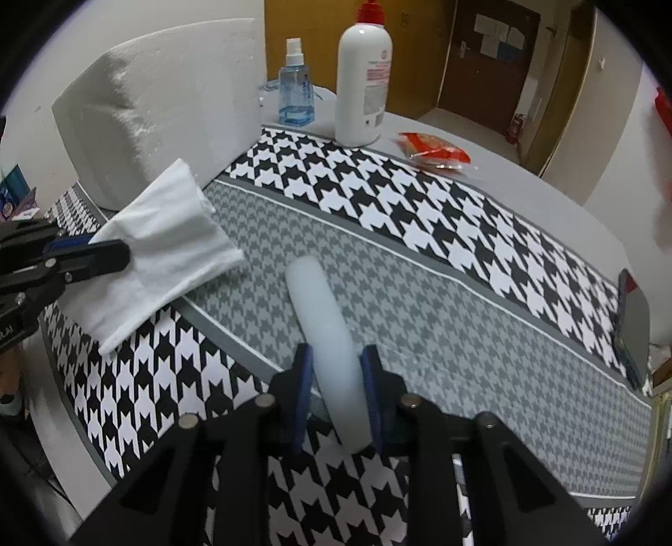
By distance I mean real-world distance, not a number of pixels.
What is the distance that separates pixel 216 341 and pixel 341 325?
0.07 metres

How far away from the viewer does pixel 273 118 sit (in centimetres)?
31.5

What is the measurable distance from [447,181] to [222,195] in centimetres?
21.6

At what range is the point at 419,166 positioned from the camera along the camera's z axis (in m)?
0.24

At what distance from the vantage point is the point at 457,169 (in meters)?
0.23

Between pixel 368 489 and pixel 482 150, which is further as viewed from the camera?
pixel 482 150

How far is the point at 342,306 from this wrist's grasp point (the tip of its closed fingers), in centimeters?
3.0

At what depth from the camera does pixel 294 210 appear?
19.2 cm

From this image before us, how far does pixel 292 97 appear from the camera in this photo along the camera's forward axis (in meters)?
0.27

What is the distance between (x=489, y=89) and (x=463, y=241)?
11.945 ft

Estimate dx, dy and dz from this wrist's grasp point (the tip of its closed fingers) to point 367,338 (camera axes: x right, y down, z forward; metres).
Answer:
(0.016, -0.008, 0.007)

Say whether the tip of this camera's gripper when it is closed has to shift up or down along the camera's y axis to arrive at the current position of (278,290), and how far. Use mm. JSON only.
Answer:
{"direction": "up", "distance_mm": 34}

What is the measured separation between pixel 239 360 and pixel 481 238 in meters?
0.20

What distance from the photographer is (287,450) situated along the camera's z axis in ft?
0.21

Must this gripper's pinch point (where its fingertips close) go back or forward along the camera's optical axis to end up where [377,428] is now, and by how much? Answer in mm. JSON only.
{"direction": "back", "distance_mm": 57}

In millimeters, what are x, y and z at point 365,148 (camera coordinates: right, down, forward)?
(32, -155, 259)

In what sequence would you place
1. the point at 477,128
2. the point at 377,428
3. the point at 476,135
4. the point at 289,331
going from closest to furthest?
the point at 377,428 < the point at 289,331 < the point at 476,135 < the point at 477,128

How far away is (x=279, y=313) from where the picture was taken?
5.61 inches

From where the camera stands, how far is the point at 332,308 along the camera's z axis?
0.437 ft

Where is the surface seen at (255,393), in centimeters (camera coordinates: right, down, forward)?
(-4.0, 5.4, 11.6)

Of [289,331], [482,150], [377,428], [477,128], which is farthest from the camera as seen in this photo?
[477,128]

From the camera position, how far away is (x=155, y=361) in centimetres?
12.0

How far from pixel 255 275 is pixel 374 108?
21.4 cm

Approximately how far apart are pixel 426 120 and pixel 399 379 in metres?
3.01

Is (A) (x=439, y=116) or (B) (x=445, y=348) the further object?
(A) (x=439, y=116)

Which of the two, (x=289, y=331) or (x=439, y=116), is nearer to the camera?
(x=289, y=331)

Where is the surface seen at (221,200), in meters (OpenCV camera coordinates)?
(-0.099, -0.073, 0.199)
